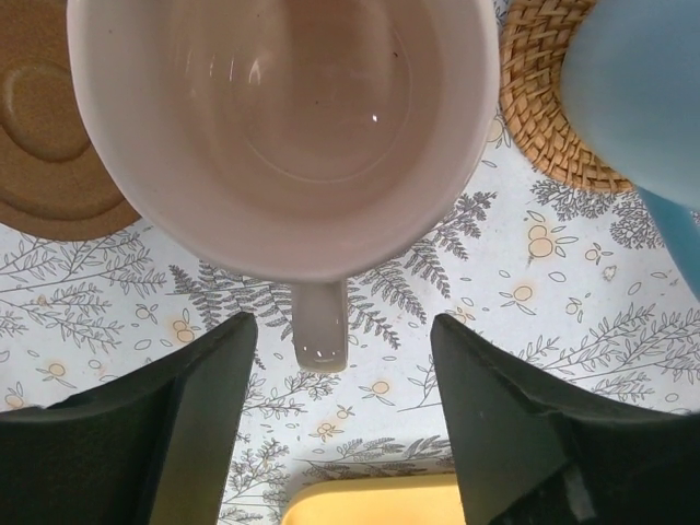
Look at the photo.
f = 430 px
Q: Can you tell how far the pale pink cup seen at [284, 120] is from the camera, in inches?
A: 6.6 in.
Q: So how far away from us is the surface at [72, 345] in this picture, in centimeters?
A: 22.3 cm.
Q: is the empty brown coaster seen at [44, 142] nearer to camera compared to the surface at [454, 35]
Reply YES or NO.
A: NO.
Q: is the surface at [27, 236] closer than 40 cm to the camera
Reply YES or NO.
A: YES.
